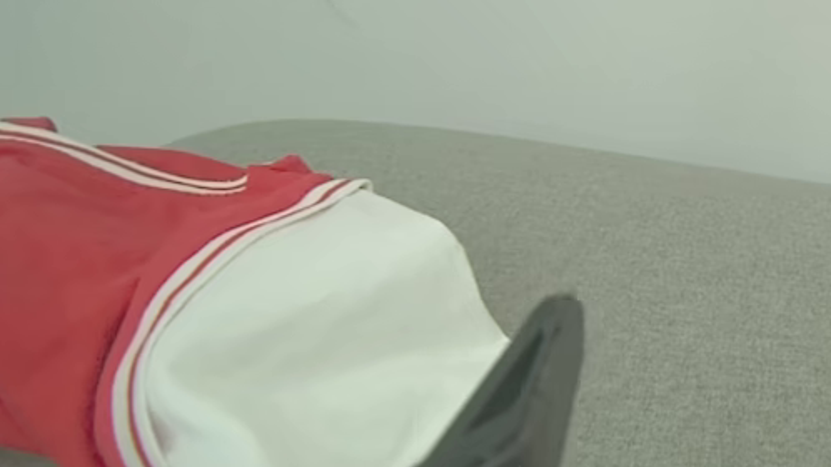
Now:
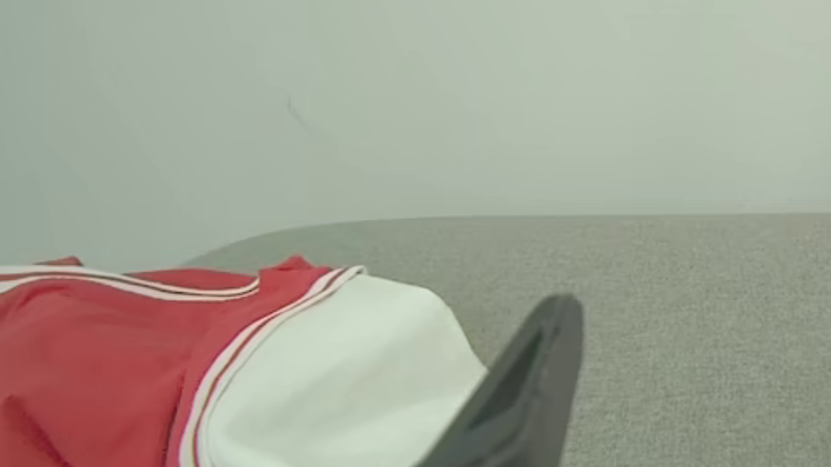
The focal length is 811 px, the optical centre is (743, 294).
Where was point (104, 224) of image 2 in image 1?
[105, 83]
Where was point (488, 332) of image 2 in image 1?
[501, 275]
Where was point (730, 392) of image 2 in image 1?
[773, 394]
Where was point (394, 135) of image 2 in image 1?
[427, 35]
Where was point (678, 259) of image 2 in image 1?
[724, 223]
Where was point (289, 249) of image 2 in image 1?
[290, 143]
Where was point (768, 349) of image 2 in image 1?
[821, 348]
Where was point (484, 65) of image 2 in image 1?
out of view
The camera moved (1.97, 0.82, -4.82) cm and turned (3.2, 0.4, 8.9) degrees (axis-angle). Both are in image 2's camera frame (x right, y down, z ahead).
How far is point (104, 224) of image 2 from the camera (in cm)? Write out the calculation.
In image 1: (105, 83)
Lens distortion: too large to triangulate
Depth by eye: about 65.3 cm
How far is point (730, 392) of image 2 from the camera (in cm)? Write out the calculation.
In image 1: (773, 394)
Lens distortion: small
With the camera's turn undone = (773, 394) rotated by (-3.2, -0.4, -8.9) degrees = (786, 435)
Disparity in x = 786 - 730 = 56 px
Pixels from centre = 786 - 743 = 43 px
Depth = (focal length * move right - pixels from centre * move ahead) / disparity = (811 * 1.97 - 43 * (-4.82)) / 56 = (1597.67 - (-207.26)) / 56 = 1804.93 / 56 = 32.2 cm
